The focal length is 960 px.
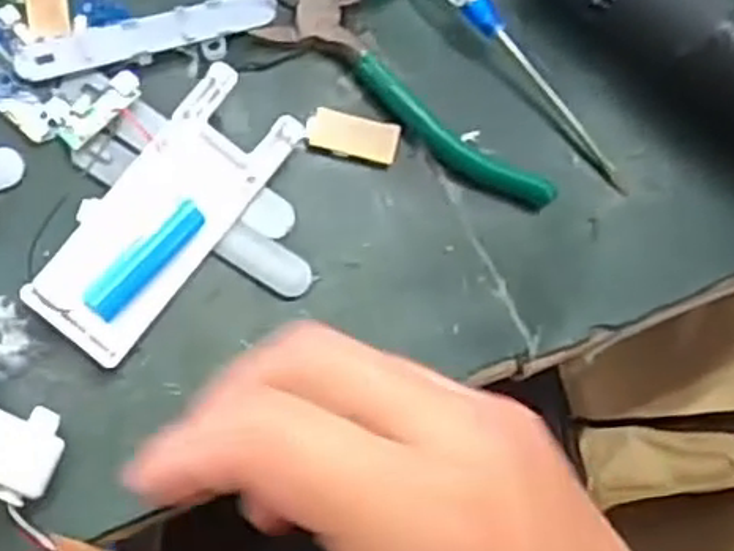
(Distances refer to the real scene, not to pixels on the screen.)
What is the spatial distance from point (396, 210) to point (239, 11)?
0.302 feet

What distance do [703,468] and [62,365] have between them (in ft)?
1.868

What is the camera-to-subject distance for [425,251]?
1.146ft

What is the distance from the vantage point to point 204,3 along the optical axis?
0.347m

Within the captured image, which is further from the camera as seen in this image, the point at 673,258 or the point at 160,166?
the point at 673,258

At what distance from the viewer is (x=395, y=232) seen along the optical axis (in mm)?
348

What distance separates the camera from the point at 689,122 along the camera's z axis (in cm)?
37.2

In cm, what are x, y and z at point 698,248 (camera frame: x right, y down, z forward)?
(11.6, -0.9, 37.6)

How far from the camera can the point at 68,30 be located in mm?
333

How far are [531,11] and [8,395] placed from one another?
0.238 metres

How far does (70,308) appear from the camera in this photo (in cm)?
30.1

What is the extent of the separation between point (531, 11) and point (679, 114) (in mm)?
65

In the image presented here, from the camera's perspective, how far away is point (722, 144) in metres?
0.372

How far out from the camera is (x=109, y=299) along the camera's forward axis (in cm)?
30.4

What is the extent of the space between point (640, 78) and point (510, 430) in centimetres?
18.8

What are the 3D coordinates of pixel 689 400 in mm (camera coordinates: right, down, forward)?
(225, 91, 749)

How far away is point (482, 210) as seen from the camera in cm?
35.7

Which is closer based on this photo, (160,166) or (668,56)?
(160,166)

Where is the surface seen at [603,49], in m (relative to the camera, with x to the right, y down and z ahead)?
(0.082, -0.081, 0.369)

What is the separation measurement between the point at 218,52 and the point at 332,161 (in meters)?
0.057
